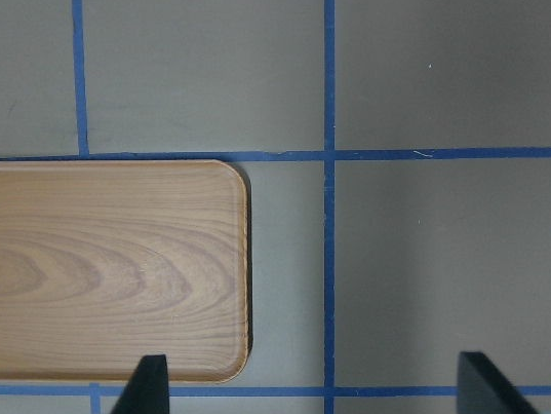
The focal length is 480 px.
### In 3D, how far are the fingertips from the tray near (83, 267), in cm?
The gap is 38.3 centimeters.

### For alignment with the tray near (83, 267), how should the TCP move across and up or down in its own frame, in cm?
Shift 20.7 centimeters left and 5.2 centimeters down.

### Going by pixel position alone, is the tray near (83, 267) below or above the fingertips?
In the image, the tray near (83, 267) is above the fingertips.

